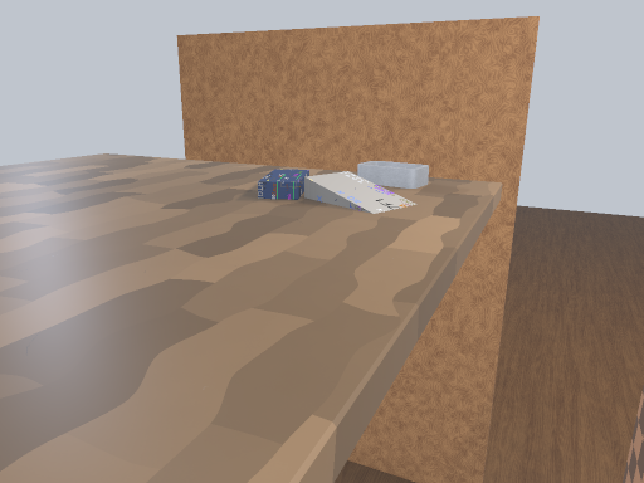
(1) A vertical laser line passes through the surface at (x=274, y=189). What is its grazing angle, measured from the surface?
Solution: 1 degree
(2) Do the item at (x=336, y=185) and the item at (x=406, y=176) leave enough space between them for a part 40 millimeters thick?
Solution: Yep
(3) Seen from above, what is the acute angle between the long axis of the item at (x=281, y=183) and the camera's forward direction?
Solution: 5 degrees
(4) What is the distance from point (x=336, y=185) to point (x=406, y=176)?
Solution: 139 millimeters
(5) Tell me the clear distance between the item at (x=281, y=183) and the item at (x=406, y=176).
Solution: 80 millimeters
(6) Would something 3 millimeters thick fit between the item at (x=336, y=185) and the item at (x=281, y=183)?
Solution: Yep
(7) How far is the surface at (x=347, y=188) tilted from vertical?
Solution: 77 degrees
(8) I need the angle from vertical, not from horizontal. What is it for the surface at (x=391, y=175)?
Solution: 1 degree
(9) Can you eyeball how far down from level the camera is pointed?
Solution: 16 degrees
